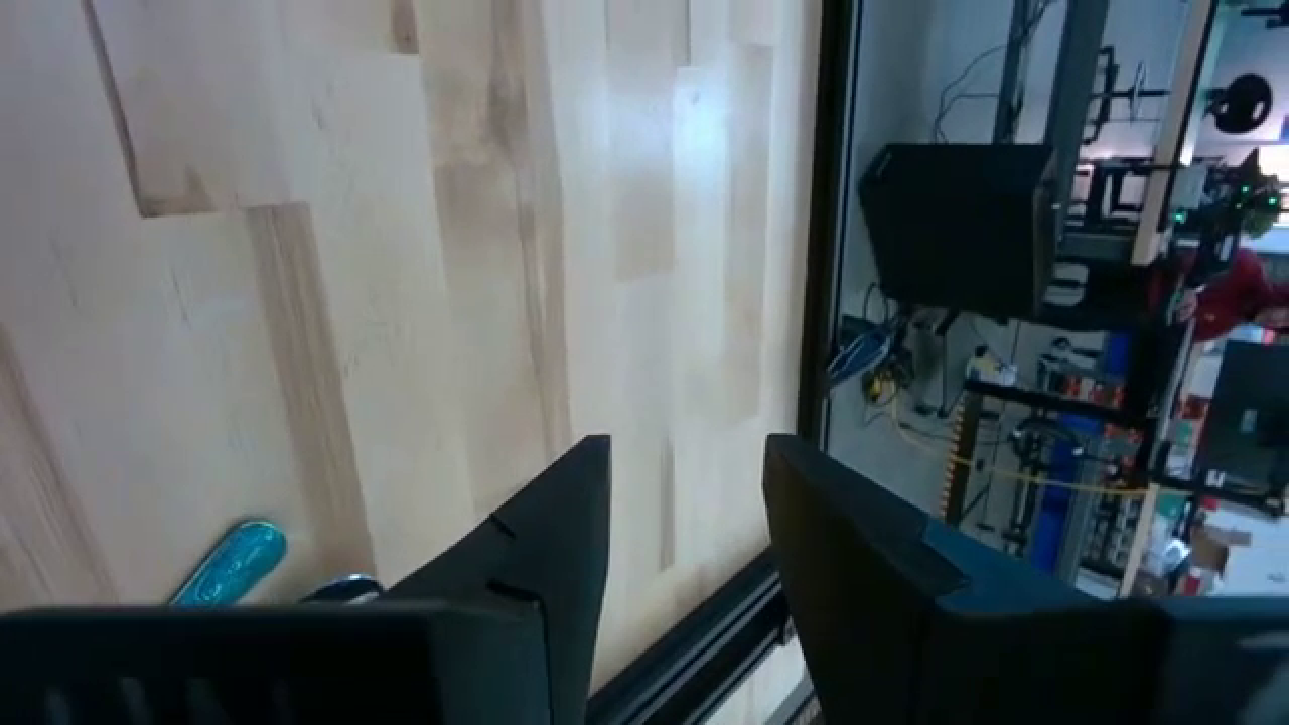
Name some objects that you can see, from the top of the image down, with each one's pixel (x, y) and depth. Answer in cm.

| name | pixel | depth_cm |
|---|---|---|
| blue cable bundle | [869, 347] | 47.5 |
| black monitor | [1245, 427] | 253.3 |
| teal glossy object | [250, 550] | 20.6 |

